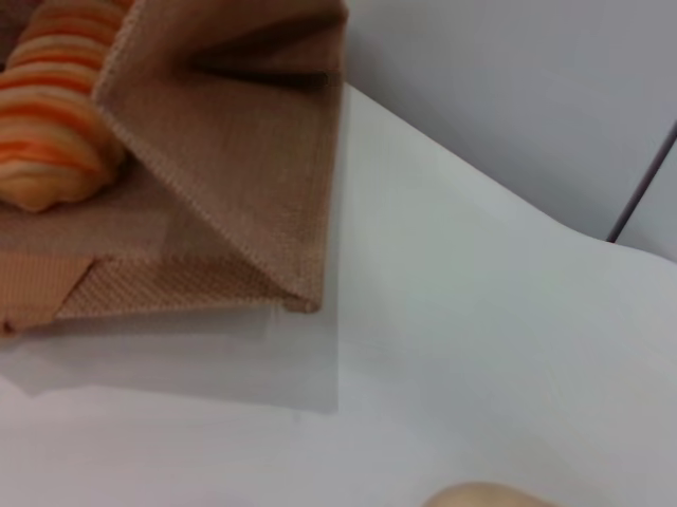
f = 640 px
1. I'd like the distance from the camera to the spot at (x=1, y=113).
Around 269 millimeters.
